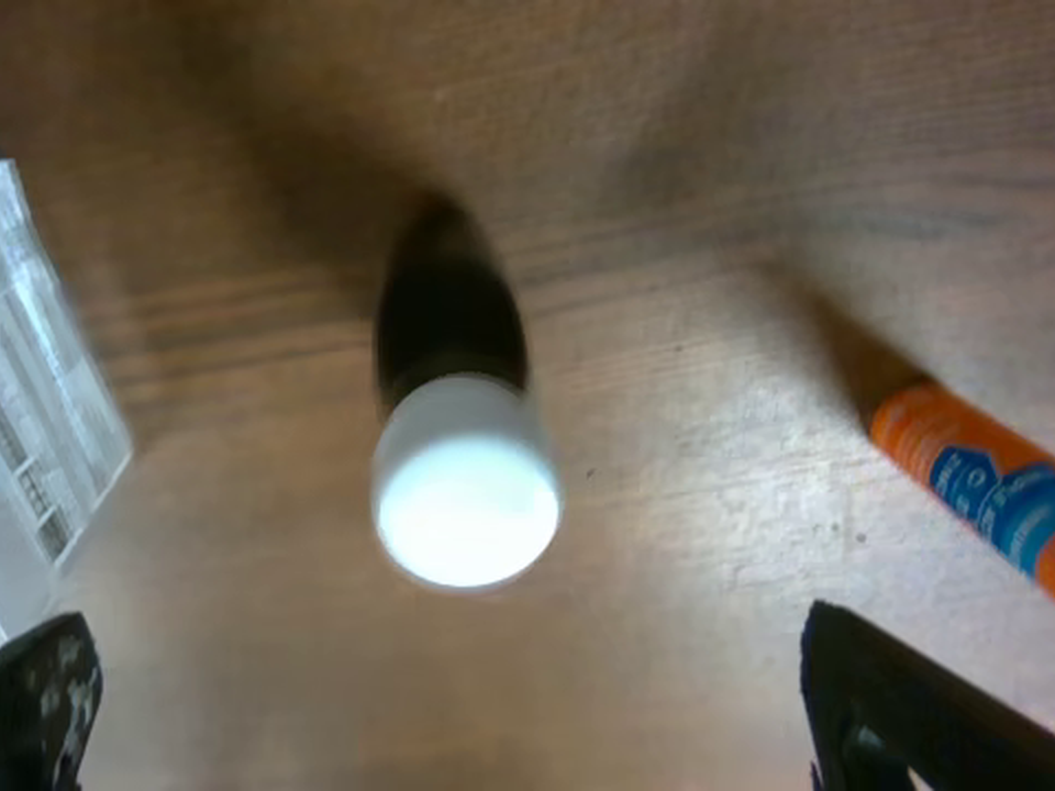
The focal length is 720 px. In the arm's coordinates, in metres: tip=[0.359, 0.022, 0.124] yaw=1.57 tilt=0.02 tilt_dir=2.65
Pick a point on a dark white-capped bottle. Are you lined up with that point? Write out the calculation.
Dark white-capped bottle: pixel (464, 497)
Spot straight below the gripper: (420, 558)
Offset right in the image ≈ 0.007 m
Offset up in the image ≈ 0.012 m
Image right, in the arm's axes = (cos(yaw), sin(yaw)) = (cos(1.57), sin(1.57)) = (0.001, 1.000)
Image up, in the arm's axes = (-sin(yaw), cos(yaw)) = (-1.000, 0.001)
Move = offset right × image right + offset up × image up = 0.007 × (0.001, 1.000) + 0.012 × (-1.000, 0.001) = (-0.012, 0.007) m
Target = tip + move = (0.359, 0.022) + (-0.012, 0.007) = (0.347, 0.029) m
Length of the move = √((-0.012)² + 0.007²) = 0.014 m
Lined up (within 0.02 m)? 0.014 < 0.02, so yes
